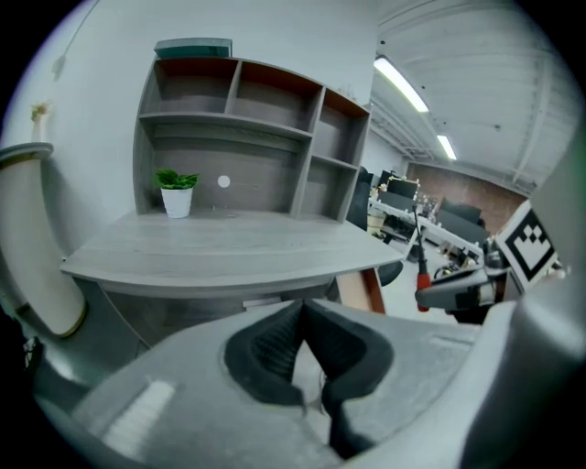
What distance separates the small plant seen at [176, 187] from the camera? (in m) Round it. Roughly 0.33m.
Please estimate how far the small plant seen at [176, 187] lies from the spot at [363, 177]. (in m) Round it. About 1.28m apart.
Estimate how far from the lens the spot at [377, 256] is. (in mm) Approximately 396mm.
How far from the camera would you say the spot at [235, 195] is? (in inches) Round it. Maybe 22in.
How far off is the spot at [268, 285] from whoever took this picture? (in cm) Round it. It's 24cm away.
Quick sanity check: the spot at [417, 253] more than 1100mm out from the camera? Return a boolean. True
